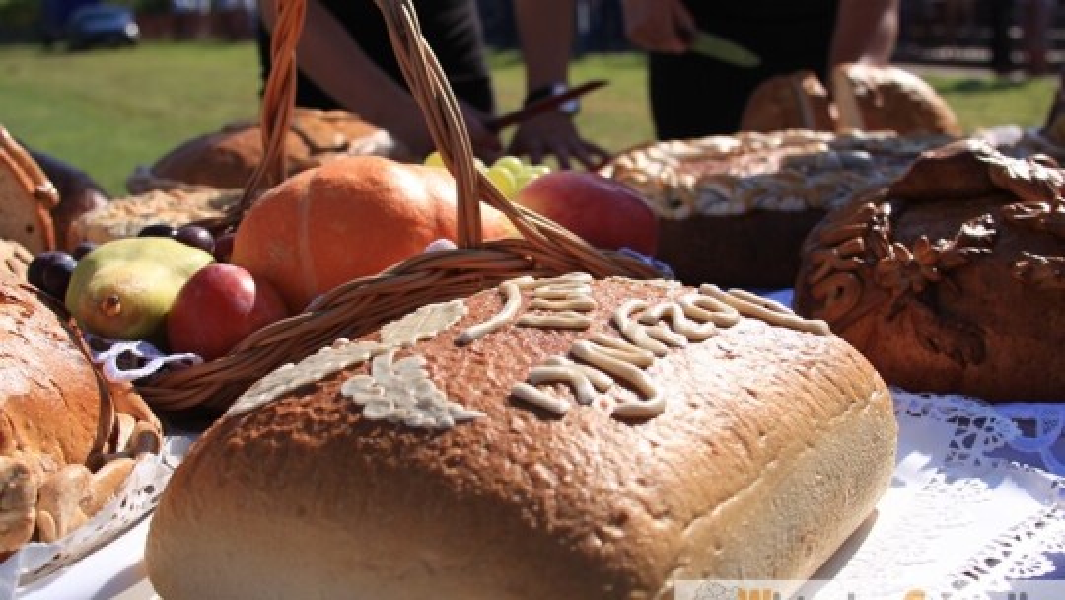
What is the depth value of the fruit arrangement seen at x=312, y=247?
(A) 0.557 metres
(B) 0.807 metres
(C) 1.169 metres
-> (C) 1.169 metres
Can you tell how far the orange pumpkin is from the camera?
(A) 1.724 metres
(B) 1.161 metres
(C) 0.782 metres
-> (B) 1.161 metres
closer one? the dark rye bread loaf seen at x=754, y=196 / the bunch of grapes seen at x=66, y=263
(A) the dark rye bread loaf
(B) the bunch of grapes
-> (B) the bunch of grapes
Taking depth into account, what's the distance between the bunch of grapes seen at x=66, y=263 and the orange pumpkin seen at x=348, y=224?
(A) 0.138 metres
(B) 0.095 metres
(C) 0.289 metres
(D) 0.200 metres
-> (D) 0.200 metres
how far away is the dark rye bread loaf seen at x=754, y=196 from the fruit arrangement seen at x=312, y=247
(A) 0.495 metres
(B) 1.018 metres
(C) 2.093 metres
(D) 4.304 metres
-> (A) 0.495 metres
